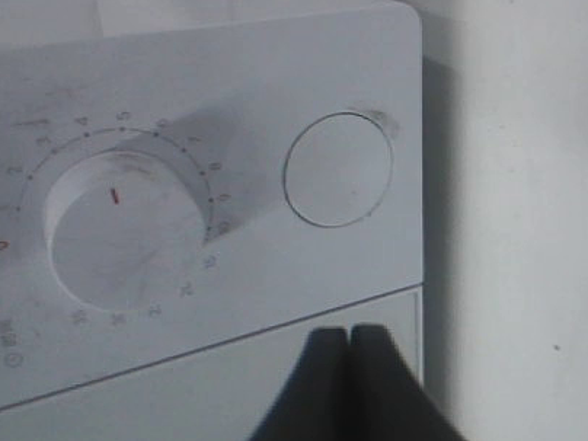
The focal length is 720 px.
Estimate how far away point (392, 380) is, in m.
0.098
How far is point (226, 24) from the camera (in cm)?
18.8
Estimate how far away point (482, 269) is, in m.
0.225
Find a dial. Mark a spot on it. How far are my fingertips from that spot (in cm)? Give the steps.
Where the fingertips would meet: pixel (337, 378), depth ≈ 12.0 cm
Dial: pixel (124, 223), depth ≈ 17.4 cm
Forward = object depth - fingertip depth = 17.4 - 12.0 = 5.4 cm
Right of the fingertips ≈ -5.1 cm
Down from the fingertips ≈ -2.3 cm
Straight-line distance = √(forward² + right² + down²) = √(5.4² + (-5.1)² + (-2.3)²) = 7.8 cm
